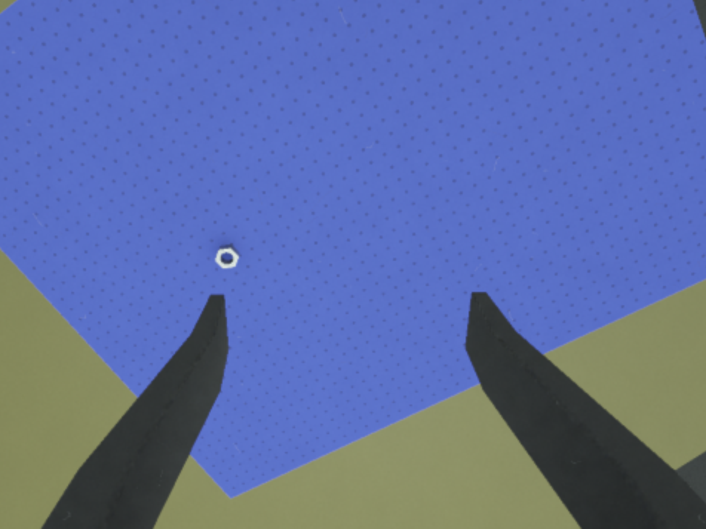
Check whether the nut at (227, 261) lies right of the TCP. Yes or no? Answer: no
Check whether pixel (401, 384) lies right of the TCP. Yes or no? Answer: yes
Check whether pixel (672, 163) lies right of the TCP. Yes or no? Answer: yes
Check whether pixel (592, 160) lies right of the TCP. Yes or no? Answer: yes
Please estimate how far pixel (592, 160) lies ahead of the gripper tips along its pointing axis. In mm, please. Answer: 212 millimeters
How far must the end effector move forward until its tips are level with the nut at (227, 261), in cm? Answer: 20.8 centimeters
